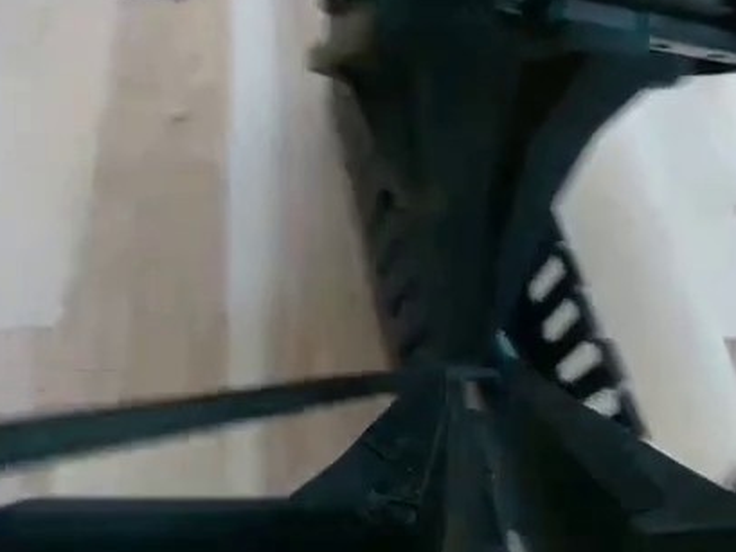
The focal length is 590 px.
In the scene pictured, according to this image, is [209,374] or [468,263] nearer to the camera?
[468,263]

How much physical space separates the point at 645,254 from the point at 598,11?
0.13 metres

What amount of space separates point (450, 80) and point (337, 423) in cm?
10.6

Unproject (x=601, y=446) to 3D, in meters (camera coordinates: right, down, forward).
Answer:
(0.029, 0.021, 0.069)

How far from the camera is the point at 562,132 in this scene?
12.8cm

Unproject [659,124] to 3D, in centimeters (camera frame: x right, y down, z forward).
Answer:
(13.6, -7.1, 26.1)

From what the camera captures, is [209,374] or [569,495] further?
[209,374]

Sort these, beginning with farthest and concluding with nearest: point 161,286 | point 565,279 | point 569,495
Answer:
point 161,286 > point 565,279 > point 569,495

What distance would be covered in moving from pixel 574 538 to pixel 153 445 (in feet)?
0.43

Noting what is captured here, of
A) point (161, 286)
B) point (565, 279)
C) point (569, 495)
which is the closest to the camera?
point (569, 495)

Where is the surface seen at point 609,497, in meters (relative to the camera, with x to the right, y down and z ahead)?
(0.026, 0.024, 0.060)

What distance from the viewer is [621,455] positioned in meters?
0.07

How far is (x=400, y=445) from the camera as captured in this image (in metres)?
0.07

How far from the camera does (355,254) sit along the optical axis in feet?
0.67

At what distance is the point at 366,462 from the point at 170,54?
21.7 cm

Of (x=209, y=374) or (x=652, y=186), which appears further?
(x=652, y=186)

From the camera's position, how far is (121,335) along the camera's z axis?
18.2cm

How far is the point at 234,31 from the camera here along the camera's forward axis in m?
0.25

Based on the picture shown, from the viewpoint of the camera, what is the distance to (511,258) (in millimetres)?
141

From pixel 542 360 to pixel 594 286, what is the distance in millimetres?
66

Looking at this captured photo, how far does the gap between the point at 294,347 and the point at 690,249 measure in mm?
164

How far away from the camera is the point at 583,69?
0.12 meters

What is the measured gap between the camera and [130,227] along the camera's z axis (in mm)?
199
